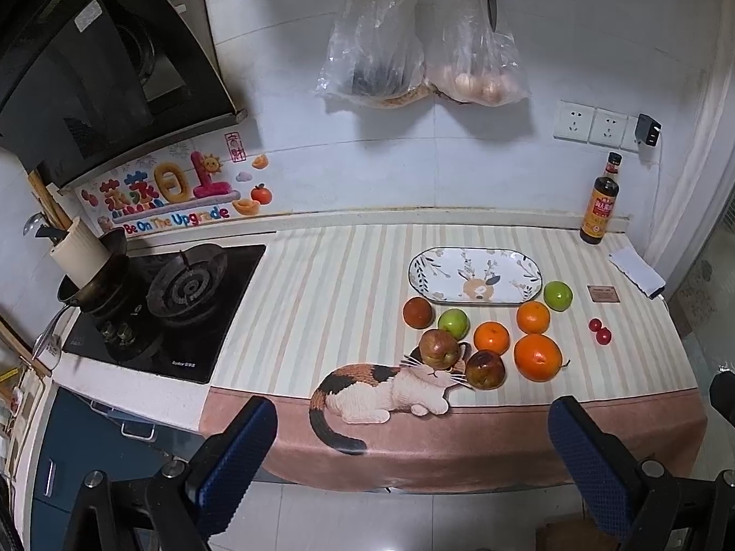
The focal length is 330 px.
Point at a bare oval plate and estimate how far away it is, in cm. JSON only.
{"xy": [474, 276], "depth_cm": 66.9}
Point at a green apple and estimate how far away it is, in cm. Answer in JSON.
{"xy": [453, 324], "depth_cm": 55.4}
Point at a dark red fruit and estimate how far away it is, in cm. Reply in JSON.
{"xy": [418, 313], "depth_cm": 57.9}
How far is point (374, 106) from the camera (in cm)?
54.1
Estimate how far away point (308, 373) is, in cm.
54.6
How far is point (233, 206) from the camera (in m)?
0.77
